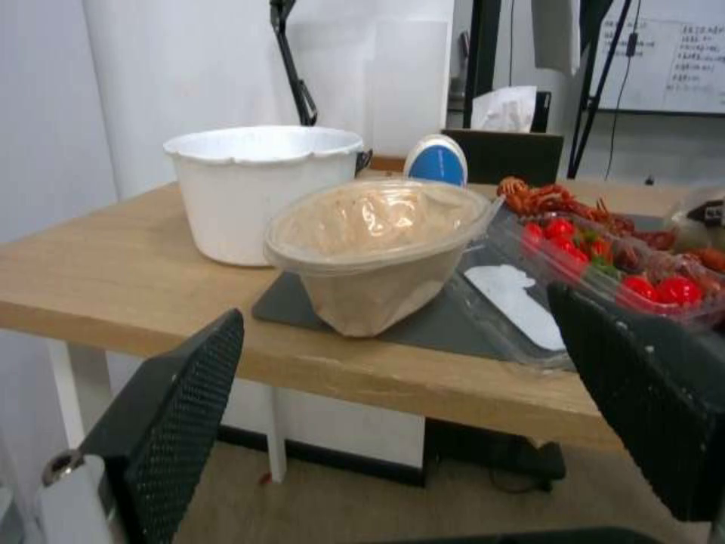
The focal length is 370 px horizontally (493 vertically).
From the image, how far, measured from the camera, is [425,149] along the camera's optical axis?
49.6 cm

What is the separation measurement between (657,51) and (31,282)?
2902 mm

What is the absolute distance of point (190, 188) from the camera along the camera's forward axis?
14.58 inches

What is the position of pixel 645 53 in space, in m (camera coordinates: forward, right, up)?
(2.153, 1.681, 0.985)

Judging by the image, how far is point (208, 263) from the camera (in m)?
0.403

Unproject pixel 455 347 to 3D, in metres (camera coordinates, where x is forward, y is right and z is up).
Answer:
(0.278, 0.071, -0.041)

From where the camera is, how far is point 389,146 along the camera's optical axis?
0.823 meters

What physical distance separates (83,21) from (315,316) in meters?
0.980

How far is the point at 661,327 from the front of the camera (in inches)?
3.31

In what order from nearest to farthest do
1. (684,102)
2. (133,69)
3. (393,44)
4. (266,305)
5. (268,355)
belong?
(268,355) → (266,305) → (393,44) → (133,69) → (684,102)

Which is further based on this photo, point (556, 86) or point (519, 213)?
point (556, 86)

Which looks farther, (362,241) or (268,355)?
(362,241)

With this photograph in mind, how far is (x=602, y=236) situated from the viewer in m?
0.376

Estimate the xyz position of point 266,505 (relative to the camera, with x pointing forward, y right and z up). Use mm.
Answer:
(1071, -278, -506)

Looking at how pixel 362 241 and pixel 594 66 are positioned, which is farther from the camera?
pixel 594 66

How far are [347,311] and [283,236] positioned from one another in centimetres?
6.4

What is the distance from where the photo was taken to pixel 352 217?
34.7cm

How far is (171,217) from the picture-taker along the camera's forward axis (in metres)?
0.528

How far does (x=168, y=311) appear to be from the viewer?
319 millimetres

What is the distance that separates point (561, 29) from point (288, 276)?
1.280 meters

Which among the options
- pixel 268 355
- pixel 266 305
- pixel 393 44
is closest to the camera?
pixel 268 355

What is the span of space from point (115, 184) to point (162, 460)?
119.0 cm

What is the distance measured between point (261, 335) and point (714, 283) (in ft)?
1.231
